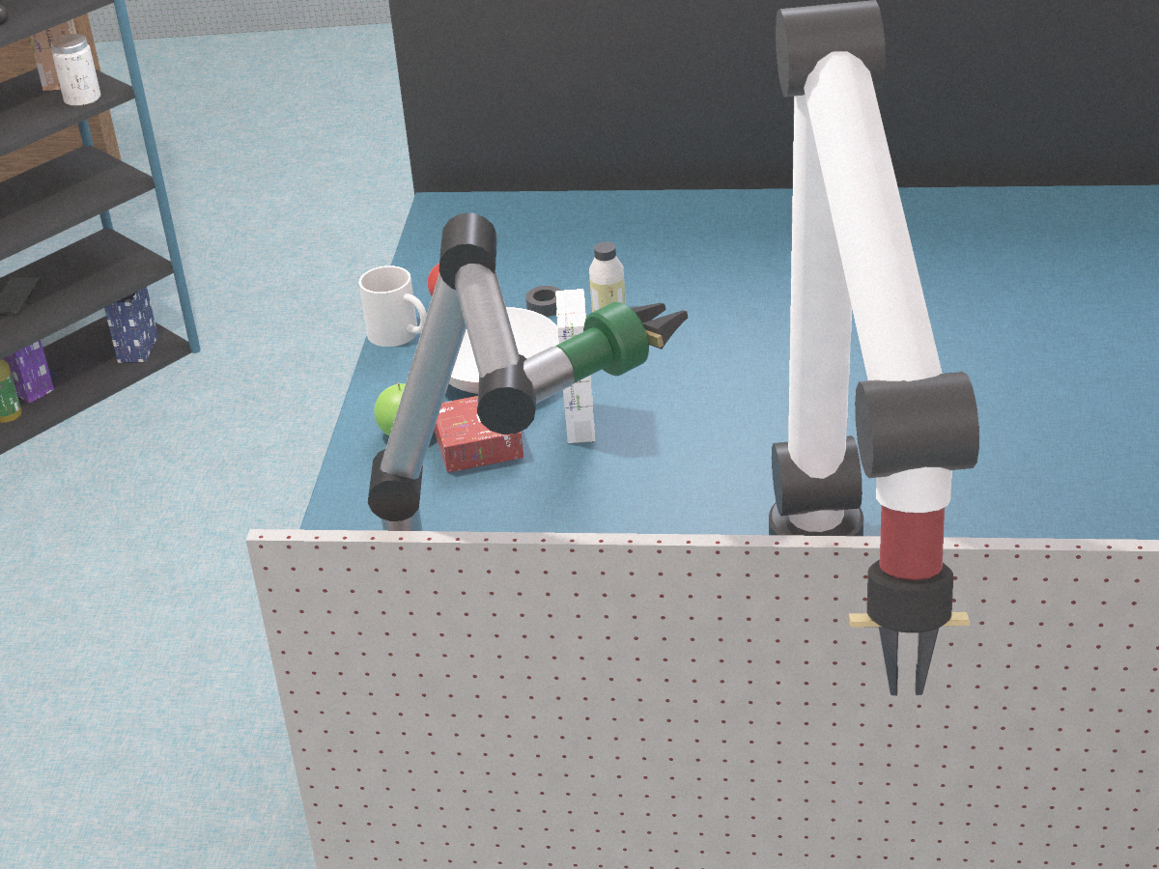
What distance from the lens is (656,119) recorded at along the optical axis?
3.016 meters

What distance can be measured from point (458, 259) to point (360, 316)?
2408mm

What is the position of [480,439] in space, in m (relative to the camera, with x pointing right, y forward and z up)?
(-0.125, 2.474, -0.007)

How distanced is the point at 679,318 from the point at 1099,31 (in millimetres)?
1110

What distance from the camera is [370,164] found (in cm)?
500.8

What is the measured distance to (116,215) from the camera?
4879mm

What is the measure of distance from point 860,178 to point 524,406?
0.422 metres

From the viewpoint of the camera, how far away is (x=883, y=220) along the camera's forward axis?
1.773 meters

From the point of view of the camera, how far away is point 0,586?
12.211 ft

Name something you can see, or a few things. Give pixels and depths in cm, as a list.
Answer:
- bottle (606,276): 269.7 cm
- mug (390,306): 270.1 cm

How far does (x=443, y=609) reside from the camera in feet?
7.414

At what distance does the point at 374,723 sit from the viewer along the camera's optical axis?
238.2 cm

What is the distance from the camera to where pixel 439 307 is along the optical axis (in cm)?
209.2

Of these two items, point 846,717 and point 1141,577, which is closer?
point 1141,577

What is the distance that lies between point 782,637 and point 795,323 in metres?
0.372

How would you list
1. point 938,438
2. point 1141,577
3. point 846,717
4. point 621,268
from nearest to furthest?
point 938,438, point 1141,577, point 846,717, point 621,268

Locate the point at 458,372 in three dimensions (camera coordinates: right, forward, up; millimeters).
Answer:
(-165, 2664, 85)

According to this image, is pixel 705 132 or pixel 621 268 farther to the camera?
pixel 705 132
